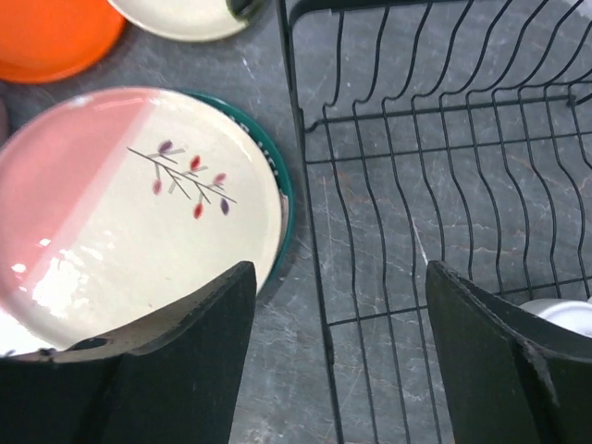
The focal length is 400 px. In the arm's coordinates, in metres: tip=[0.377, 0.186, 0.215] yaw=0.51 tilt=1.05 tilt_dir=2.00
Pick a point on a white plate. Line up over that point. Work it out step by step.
White plate: at (187, 20)
Going straight down, the gripper lands at: (311, 279)
Gap right in the picture ≈ -0.114 m
Gap up in the picture ≈ 0.226 m
Picture right, in the arm's axes = (cos(yaw), sin(yaw)) = (cos(0.51), sin(0.51)) = (0.873, 0.488)
Picture up, in the arm's axes = (-sin(yaw), cos(yaw)) = (-0.488, 0.873)
Move = gap right × picture right + gap up × picture up = -0.114 × (0.873, 0.488) + 0.226 × (-0.488, 0.873) = (-0.210, 0.142) m
Target = tip + move = (0.377, 0.186) + (-0.210, 0.142) = (0.167, 0.328) m
Length of the move = √((-0.210)² + 0.142²) = 0.254 m
Lined up to begin with (within 0.02 m)? 0.254 ≥ 0.02, so no
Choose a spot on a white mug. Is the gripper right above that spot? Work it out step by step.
White mug: at (587, 318)
Going straight down, the gripper lands at: (311, 279)
Gap right in the picture ≈ 0.204 m
Gap up in the picture ≈ -0.032 m
Picture right, in the arm's axes = (cos(yaw), sin(yaw)) = (cos(0.51), sin(0.51)) = (0.873, 0.488)
Picture up, in the arm's axes = (-sin(yaw), cos(yaw)) = (-0.488, 0.873)
Move = gap right × picture right + gap up × picture up = 0.204 × (0.873, 0.488) + (-0.032) × (-0.488, 0.873) = (0.194, 0.072) m
Target = tip + move = (0.377, 0.186) + (0.194, 0.072) = (0.571, 0.258) m
Length of the move = √(0.194² + 0.072²) = 0.207 m
Lined up (within 0.02 m)? 0.207 ≥ 0.02, so no
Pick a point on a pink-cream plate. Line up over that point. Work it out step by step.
Pink-cream plate: at (129, 203)
Going straight down, the gripper lands at: (311, 279)
Gap right in the picture ≈ -0.142 m
Gap up in the picture ≈ 0.056 m
Picture right, in the arm's axes = (cos(yaw), sin(yaw)) = (cos(0.51), sin(0.51)) = (0.873, 0.488)
Picture up, in the arm's axes = (-sin(yaw), cos(yaw)) = (-0.488, 0.873)
Move = gap right × picture right + gap up × picture up = -0.142 × (0.873, 0.488) + 0.056 × (-0.488, 0.873) = (-0.151, -0.020) m
Target = tip + move = (0.377, 0.186) + (-0.151, -0.020) = (0.226, 0.166) m
Length of the move = √((-0.151)² + (-0.020)²) = 0.152 m
Lined up to begin with (within 0.02 m)? 0.152 ≥ 0.02, so no
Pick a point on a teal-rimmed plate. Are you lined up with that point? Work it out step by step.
Teal-rimmed plate: at (247, 124)
Going straight down, the gripper lands at: (311, 279)
Gap right in the picture ≈ -0.057 m
Gap up in the picture ≈ 0.128 m
Picture right, in the arm's axes = (cos(yaw), sin(yaw)) = (cos(0.51), sin(0.51)) = (0.873, 0.488)
Picture up, in the arm's axes = (-sin(yaw), cos(yaw)) = (-0.488, 0.873)
Move = gap right × picture right + gap up × picture up = -0.057 × (0.873, 0.488) + 0.128 × (-0.488, 0.873) = (-0.112, 0.084) m
Target = tip + move = (0.377, 0.186) + (-0.112, 0.084) = (0.265, 0.270) m
Length of the move = √((-0.112)² + 0.084²) = 0.140 m
Lined up (within 0.02 m)? 0.140 ≥ 0.02, so no
